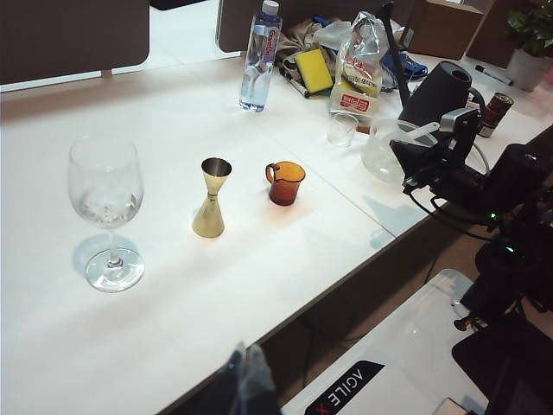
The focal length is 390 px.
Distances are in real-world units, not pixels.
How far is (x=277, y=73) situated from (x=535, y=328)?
2.825 ft

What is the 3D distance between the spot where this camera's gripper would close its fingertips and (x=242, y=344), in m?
0.43

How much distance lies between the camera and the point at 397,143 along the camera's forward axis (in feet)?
2.05

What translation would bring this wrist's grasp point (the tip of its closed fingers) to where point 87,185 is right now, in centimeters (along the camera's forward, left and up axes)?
(31.0, 19.2, 6.2)

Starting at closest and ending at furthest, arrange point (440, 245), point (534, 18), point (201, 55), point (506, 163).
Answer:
1. point (506, 163)
2. point (201, 55)
3. point (534, 18)
4. point (440, 245)

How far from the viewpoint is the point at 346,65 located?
0.98m

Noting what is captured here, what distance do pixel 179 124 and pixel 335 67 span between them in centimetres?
45.4

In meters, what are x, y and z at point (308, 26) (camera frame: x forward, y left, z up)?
(1.100, -0.070, 0.509)

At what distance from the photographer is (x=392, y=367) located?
1.759ft

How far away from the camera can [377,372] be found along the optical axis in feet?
1.73

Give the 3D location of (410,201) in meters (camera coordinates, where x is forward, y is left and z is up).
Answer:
(0.813, -0.263, 0.016)

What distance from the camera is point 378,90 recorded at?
1.00m

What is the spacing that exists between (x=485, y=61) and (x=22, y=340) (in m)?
1.76

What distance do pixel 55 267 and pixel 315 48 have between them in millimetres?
833

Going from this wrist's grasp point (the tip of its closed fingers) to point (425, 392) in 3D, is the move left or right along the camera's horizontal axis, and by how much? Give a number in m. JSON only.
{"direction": "right", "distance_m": 0.197}

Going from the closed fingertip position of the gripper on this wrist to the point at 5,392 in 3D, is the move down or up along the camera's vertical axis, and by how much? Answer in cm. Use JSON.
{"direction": "down", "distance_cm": 15.6}

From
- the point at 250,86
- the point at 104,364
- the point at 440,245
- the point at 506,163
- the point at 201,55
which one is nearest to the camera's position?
the point at 104,364

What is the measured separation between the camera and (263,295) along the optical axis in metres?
0.57

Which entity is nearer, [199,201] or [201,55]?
[199,201]

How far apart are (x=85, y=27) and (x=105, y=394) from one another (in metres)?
0.69

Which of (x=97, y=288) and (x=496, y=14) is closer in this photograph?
(x=97, y=288)

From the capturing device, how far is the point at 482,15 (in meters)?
1.43

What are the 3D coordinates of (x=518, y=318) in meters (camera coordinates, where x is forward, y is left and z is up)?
(0.638, -0.380, -0.178)

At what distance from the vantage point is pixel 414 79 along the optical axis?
1274 millimetres

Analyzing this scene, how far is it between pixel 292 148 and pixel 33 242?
1.681ft

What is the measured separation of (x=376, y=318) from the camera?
1.46 metres

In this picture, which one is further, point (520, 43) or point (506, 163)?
point (520, 43)
